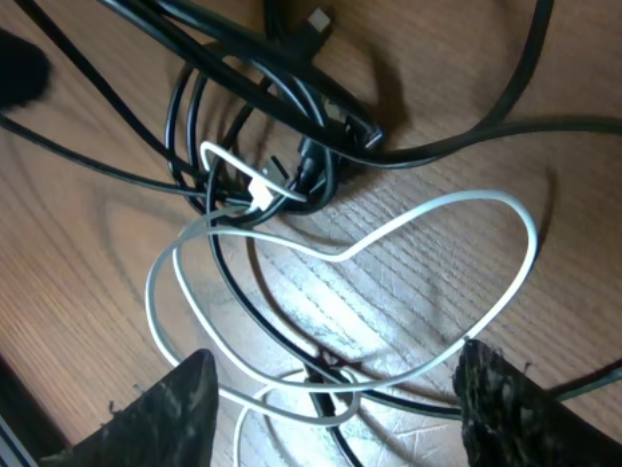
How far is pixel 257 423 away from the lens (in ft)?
0.75

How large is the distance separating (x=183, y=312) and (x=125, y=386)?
72 mm

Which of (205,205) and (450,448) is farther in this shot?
(205,205)

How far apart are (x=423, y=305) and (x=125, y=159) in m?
0.19

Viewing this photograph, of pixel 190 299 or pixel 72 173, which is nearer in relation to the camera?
pixel 190 299

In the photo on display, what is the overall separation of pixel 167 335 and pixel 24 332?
13.5 cm

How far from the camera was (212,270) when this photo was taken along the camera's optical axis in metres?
0.23

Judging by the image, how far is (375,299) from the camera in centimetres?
19.4

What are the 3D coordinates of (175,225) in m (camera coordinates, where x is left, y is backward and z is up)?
(0.074, -0.242, 0.004)

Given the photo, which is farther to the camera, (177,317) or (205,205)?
(177,317)

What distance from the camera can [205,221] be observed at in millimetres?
220

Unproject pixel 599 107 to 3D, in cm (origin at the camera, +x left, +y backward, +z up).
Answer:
(-10.4, -15.1, 4.5)

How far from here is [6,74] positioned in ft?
0.40

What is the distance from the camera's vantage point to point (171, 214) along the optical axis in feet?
0.80

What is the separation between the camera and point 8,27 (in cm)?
29.0

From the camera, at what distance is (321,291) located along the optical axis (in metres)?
0.21

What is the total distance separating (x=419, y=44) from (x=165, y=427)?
0.544ft

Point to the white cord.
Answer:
(491, 198)
